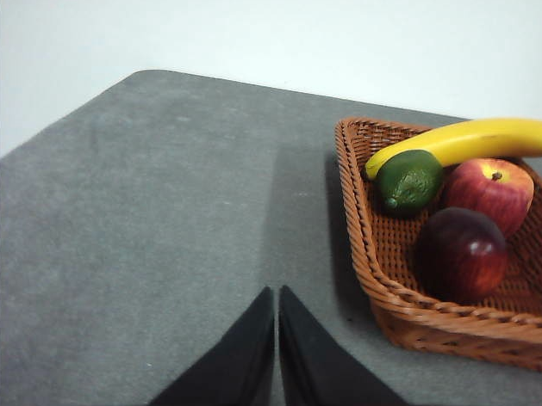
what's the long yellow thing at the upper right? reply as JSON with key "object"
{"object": "banana"}
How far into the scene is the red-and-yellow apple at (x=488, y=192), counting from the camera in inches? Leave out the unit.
12.3
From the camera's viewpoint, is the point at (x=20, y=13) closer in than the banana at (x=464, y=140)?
no
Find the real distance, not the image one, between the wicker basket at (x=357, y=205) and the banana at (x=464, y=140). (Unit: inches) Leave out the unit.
7.4
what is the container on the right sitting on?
It's sitting on a flat grey surface.
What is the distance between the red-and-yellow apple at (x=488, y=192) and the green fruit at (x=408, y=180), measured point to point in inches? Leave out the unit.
2.5
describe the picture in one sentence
A brown wicker basket holding a banana, a dark green fruit, a red-and-yellow apple and a dark purplish-red fruit sits on the right of a grey surface, with black gripper fingers at the bottom.
